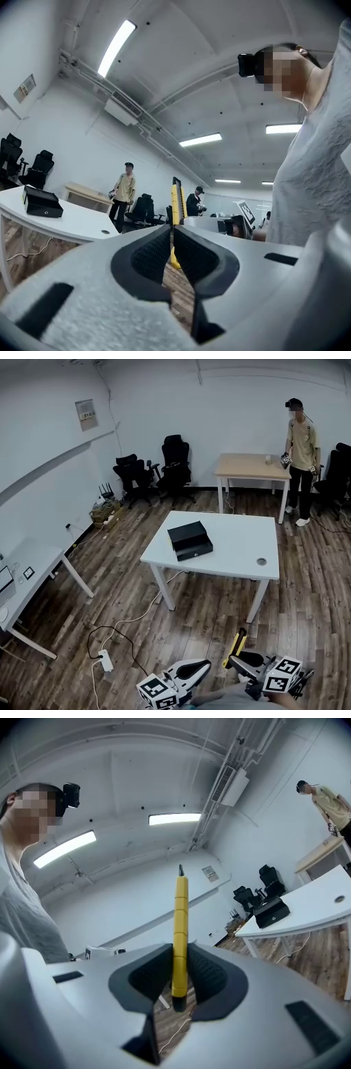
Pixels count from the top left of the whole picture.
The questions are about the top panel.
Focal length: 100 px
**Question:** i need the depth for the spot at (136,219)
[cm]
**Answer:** 251.5 cm.

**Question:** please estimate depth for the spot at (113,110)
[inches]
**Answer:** 82.2 in.

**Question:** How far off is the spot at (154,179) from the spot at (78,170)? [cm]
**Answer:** 233.9 cm.

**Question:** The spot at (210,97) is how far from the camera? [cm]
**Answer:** 198.6 cm.

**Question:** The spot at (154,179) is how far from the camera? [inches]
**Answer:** 142.1 in.

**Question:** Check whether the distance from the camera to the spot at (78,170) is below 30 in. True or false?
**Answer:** False.

